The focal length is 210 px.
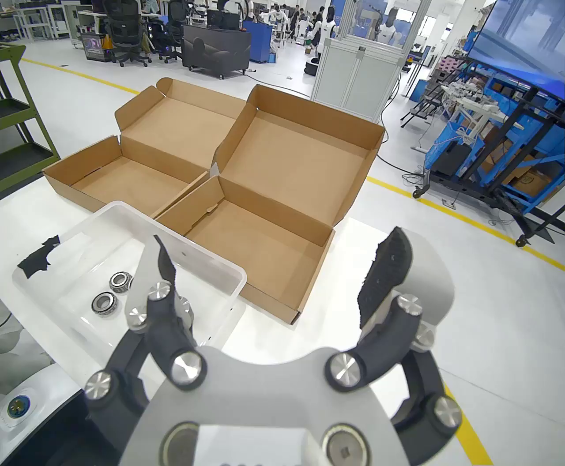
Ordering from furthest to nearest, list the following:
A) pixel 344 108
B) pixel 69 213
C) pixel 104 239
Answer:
pixel 344 108, pixel 69 213, pixel 104 239

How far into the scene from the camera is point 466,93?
6.100 ft

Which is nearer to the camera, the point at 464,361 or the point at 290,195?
the point at 290,195

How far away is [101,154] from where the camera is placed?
552 mm

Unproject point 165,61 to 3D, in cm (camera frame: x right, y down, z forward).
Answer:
(-176.8, -255.5, 317.4)

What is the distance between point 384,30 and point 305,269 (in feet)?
10.70

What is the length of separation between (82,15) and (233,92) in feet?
7.83

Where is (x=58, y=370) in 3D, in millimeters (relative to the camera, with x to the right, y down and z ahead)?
(-334, 224, 286)

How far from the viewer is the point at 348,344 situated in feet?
1.21

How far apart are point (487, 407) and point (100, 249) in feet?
4.96

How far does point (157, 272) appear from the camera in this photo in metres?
0.09

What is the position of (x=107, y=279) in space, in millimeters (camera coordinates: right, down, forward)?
(-320, 106, 384)

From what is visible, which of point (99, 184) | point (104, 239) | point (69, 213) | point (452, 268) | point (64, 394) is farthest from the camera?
point (452, 268)

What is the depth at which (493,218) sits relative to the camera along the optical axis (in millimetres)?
1789

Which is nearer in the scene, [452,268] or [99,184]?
[99,184]

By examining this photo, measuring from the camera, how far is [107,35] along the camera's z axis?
104.60 inches

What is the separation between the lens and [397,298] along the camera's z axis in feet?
0.25

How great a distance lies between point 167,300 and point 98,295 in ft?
1.27

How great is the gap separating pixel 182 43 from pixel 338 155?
12.163 feet

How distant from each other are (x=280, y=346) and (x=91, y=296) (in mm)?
346

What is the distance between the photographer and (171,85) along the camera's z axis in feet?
2.15

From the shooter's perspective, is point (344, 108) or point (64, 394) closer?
point (64, 394)

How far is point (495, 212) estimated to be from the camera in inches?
73.19
